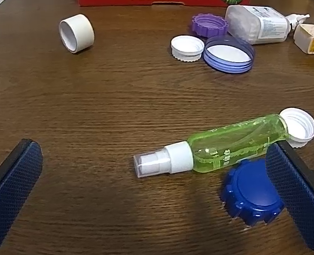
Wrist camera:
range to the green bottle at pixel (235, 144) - 20.0 centimeters
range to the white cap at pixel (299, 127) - 22.6 centimeters
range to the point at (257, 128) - 20.7 centimeters
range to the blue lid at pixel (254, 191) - 17.9 centimeters
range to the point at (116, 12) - 40.1 centimeters
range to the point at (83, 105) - 25.4 centimeters
